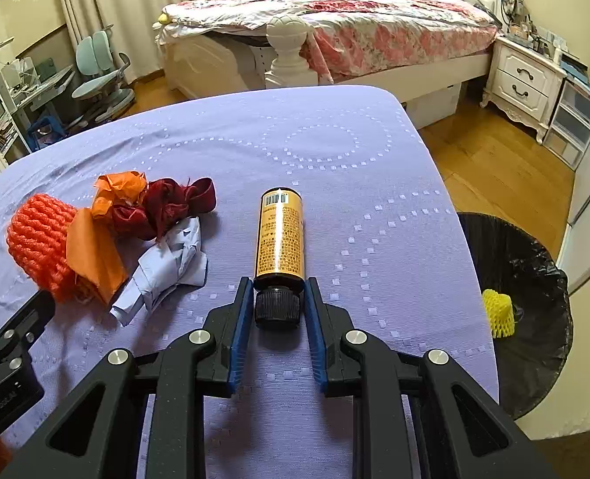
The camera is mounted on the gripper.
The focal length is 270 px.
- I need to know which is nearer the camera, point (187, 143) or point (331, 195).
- Point (331, 195)
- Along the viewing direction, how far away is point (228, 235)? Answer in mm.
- About 152mm
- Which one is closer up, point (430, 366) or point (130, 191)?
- Point (430, 366)
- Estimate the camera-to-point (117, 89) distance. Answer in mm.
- About 1763mm
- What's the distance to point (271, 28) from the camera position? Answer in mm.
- About 458mm
